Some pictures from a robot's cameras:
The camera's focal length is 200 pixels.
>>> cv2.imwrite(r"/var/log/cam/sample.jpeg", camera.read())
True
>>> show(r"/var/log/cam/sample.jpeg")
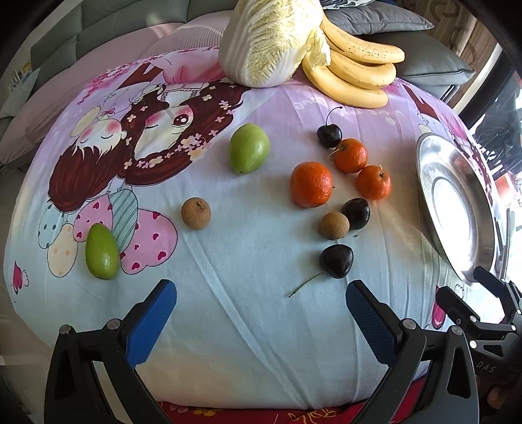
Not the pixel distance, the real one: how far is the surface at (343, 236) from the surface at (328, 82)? approximately 21.4 cm
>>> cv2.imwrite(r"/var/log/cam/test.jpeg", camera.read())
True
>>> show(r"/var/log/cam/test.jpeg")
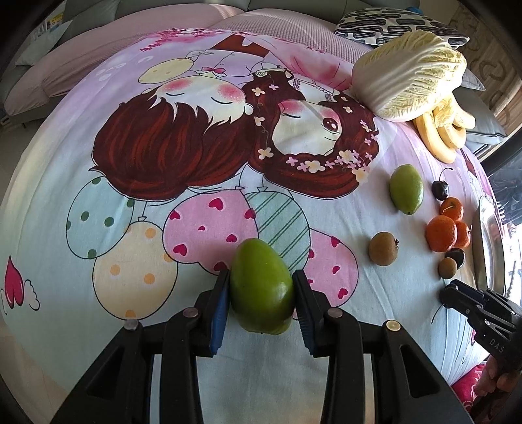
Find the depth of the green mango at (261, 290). approximately 9.3 cm
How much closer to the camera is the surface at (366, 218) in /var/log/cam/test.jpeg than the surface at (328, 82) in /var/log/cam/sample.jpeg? 6.0 cm
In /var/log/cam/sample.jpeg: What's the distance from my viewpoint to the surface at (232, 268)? approximately 15.8 cm
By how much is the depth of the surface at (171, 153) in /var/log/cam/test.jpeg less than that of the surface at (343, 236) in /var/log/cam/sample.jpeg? 2.6 cm
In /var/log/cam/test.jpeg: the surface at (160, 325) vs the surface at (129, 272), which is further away the surface at (129, 272)
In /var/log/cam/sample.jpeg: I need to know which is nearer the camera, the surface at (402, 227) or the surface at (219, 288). the surface at (219, 288)
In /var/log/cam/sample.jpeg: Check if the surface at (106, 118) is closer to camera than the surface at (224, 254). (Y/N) N
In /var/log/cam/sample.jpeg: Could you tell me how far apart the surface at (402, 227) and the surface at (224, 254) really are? approximately 18.5 cm
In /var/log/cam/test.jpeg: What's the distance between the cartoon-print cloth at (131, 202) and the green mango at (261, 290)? approximately 10.4 cm
